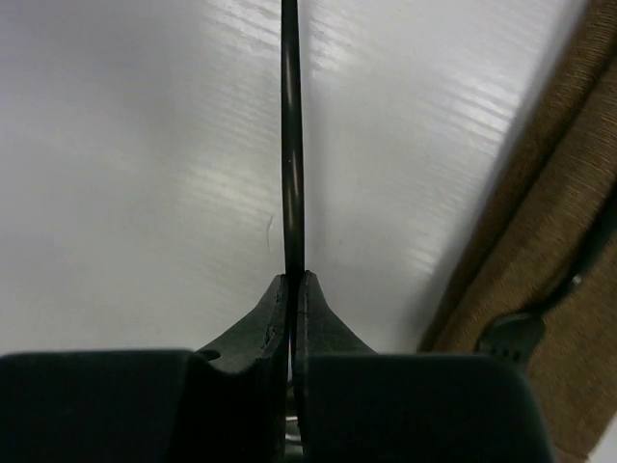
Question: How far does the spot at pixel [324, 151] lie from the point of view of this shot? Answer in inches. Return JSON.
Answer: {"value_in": 6}

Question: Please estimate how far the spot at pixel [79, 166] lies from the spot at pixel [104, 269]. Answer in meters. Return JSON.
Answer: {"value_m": 0.05}

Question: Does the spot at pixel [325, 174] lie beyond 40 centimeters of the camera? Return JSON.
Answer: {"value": false}

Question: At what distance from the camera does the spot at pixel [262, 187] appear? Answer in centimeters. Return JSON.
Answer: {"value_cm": 16}

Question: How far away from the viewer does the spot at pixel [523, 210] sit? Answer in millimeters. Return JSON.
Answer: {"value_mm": 137}

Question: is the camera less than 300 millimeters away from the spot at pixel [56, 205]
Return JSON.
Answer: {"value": true}

